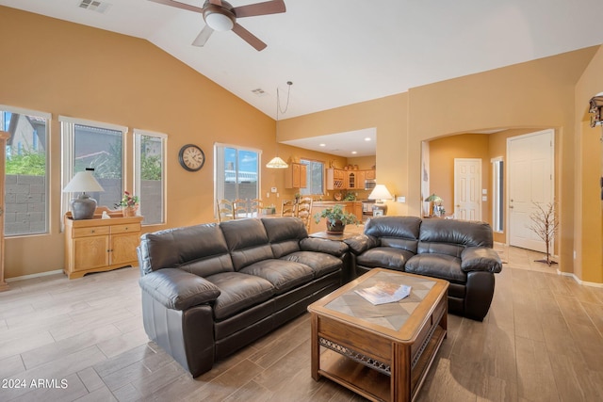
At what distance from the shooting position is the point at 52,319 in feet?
8.73

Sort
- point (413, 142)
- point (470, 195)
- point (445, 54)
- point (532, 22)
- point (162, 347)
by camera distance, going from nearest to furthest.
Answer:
point (162, 347) → point (532, 22) → point (445, 54) → point (413, 142) → point (470, 195)

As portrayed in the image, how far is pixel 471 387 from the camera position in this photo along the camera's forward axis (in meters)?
1.74

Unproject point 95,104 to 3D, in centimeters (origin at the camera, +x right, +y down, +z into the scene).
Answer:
(-343, -160, 442)

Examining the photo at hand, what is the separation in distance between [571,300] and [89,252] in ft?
21.1

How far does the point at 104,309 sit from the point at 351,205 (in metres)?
7.69

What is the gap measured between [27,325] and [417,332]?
11.4 feet

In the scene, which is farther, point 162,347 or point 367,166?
point 367,166

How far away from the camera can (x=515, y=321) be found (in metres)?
2.62

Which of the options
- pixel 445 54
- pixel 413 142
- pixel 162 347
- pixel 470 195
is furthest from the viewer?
pixel 470 195

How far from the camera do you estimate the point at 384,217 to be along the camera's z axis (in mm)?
4043

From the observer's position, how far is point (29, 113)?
3.85 metres

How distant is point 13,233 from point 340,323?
4.91 metres

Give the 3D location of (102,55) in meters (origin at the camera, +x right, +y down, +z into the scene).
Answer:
(-3.33, -2.44, 4.43)

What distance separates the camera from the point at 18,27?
12.3 feet

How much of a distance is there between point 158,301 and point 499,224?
7.39 m

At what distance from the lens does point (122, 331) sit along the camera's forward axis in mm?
2434

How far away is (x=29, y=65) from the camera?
3824mm

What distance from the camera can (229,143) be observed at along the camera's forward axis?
6.42 meters

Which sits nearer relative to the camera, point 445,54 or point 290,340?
point 290,340

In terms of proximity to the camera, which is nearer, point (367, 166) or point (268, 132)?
point (268, 132)

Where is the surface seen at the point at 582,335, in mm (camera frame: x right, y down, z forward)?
(2498, 1197, 2359)

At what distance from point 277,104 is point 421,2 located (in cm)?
400
